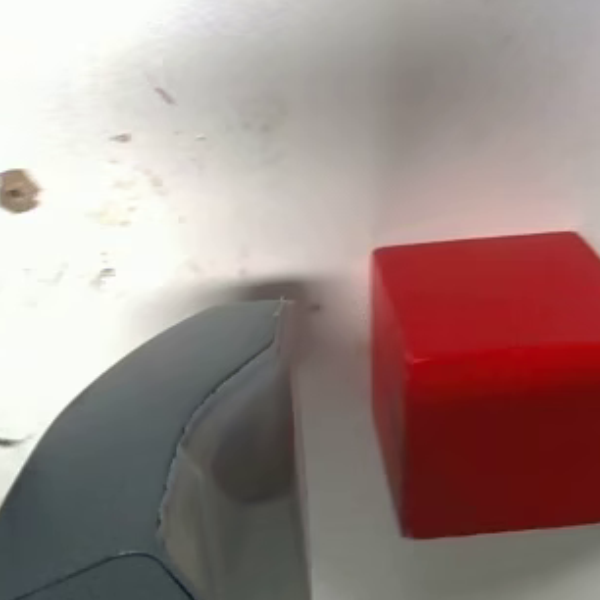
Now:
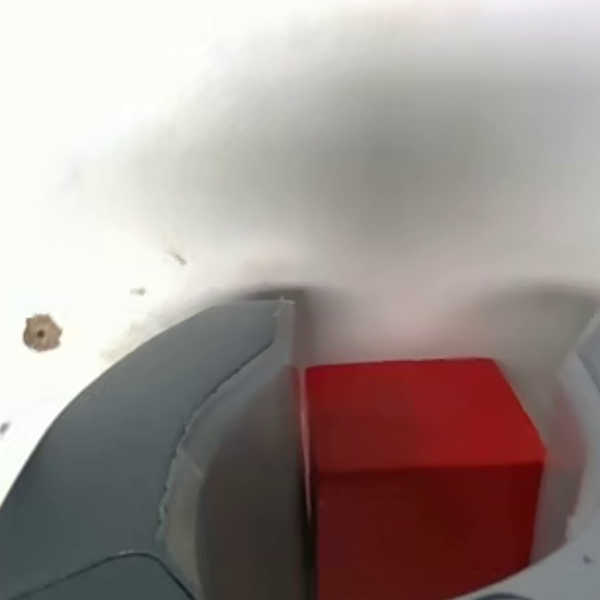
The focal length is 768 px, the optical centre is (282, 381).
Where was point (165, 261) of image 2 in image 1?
[151, 98]
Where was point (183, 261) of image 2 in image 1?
[172, 101]
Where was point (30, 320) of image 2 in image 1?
[1, 177]
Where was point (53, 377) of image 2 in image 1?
[34, 244]
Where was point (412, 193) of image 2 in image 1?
[430, 10]
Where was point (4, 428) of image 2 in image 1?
out of view
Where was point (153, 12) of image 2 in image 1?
out of view
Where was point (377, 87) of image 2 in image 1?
out of view
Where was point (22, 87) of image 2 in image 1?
out of view
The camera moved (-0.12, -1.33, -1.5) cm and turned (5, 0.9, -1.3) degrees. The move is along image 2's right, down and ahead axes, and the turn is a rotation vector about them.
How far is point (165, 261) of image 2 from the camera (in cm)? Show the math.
Match in image 1: (151, 98)
Lens distortion: small
Corrected for the turn = (151, 98) rotated by (-5, -0.9, 1.3) degrees = (148, 168)
Shift in y = 168 - 261 = -93 px
Pixels from centre = 168 - 381 = -213 px
Depth = (focal length * move down - pixels from centre * move ahead) / shift = (768 * (-1.33) - (-213) * (-1.5)) / (-93) = (-1021.44 - 319.5) / (-93) = -1340.94 / (-93) = 14.4 cm
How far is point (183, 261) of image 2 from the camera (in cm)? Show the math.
Match in image 1: (172, 101)
Lens distortion: small
Corrected for the turn = (172, 101) rotated by (-5, -0.9, 1.3) degrees = (168, 172)
Shift in y = 172 - 261 = -89 px
Pixels from centre = 172 - 381 = -209 px
Depth = (focal length * move down - pixels from centre * move ahead) / shift = (768 * (-1.33) - (-209) * (-1.5)) / (-89) = (-1021.44 - 313.5) / (-89) = -1334.94 / (-89) = 15.0 cm
